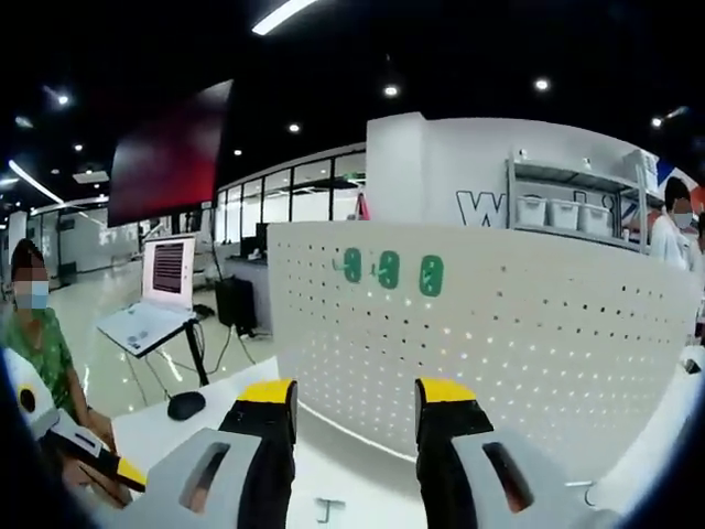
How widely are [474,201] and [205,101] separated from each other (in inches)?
99.37

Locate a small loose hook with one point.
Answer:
[327,511]

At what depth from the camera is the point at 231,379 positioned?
0.48 m

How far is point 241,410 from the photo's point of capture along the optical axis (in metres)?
0.07

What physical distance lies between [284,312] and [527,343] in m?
0.37

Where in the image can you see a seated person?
(33,342)

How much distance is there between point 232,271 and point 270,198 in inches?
109.58

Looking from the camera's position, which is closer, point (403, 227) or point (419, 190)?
point (403, 227)

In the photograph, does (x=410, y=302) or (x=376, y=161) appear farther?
(x=376, y=161)

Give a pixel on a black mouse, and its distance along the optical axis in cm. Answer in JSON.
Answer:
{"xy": [184, 406], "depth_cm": 32.1}

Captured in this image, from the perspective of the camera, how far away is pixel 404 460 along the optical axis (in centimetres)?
29.2

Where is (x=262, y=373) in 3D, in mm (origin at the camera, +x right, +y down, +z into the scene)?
(-241, 259, 527)

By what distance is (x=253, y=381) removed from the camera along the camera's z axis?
485 millimetres

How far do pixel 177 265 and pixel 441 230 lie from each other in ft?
2.38

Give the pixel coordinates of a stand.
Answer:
(150, 314)

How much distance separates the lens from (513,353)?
0.647ft

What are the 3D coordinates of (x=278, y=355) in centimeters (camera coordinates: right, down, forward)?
(-16.0, 17.0, 43.9)

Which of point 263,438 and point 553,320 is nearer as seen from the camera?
point 263,438

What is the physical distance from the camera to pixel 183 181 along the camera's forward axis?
42.0 centimetres

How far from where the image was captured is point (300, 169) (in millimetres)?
4174

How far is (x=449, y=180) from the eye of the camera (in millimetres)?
2341
